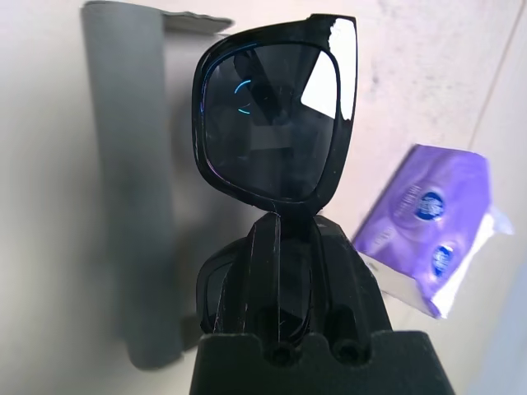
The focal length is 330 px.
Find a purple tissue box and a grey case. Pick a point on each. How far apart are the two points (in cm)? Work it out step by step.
Purple tissue box: pixel (427, 226), depth ≈ 24.3 cm
Grey case: pixel (132, 189), depth ≈ 12.2 cm
Gap across the image ≈ 17.7 cm
Depth gap = 24.3 - 12.2 = 12.1 cm
Straight-line distance = √(gap across the image² + depth gap²) = √(17.7² + 12.1²) = 21.4 cm
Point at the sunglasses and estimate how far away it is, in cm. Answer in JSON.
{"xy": [277, 115], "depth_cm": 10.8}
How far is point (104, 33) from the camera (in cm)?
11.0
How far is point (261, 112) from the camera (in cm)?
10.7
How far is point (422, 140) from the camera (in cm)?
30.7
